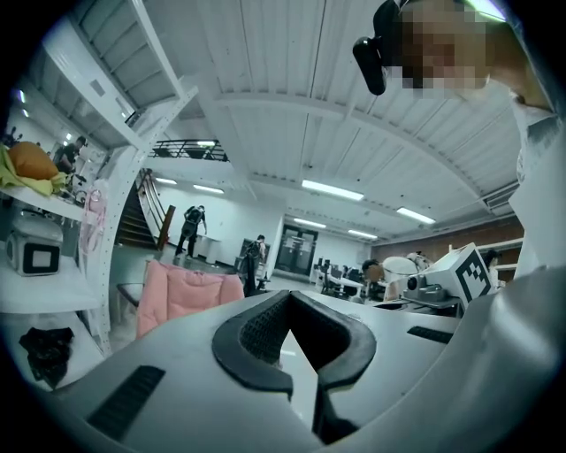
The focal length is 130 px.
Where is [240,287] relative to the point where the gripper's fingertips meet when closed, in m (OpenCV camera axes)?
(-0.340, 0.397, 0.794)

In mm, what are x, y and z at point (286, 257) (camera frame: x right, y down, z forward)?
(-9, 1083, 4558)

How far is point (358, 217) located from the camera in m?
4.12

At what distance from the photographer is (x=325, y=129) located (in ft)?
5.31

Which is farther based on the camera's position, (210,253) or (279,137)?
(210,253)

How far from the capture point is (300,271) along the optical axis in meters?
4.49

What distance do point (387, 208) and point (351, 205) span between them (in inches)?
39.26

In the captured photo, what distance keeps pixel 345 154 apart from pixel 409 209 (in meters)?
1.86

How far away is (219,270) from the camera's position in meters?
3.17

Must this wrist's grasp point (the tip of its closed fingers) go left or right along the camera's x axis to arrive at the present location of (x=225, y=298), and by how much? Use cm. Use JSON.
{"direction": "left", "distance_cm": 42.1}

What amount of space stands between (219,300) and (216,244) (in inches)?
129.89

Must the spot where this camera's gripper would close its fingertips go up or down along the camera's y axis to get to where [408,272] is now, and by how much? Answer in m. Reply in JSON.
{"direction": "down", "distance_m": 0.453}

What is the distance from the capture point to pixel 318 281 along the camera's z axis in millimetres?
4542

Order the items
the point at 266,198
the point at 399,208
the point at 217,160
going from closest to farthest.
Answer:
the point at 399,208 → the point at 217,160 → the point at 266,198

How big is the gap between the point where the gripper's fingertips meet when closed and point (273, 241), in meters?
3.95

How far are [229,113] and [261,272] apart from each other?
3.62m

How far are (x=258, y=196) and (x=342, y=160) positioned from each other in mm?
2859

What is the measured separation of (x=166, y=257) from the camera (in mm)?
2455

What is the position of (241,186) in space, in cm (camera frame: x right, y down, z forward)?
(-142.6, -127.2, 408.5)

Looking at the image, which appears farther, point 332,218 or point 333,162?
point 332,218

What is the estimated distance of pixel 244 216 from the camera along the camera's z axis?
411.3cm

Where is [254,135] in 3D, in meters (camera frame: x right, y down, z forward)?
(-0.550, -1.544, 2.010)

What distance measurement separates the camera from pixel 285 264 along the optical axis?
4511 millimetres

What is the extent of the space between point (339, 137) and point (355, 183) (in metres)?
1.23

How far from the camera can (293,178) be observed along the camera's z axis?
120.18 inches

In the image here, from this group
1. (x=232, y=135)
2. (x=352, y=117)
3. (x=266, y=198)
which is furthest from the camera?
(x=266, y=198)

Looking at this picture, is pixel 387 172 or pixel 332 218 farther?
pixel 332 218
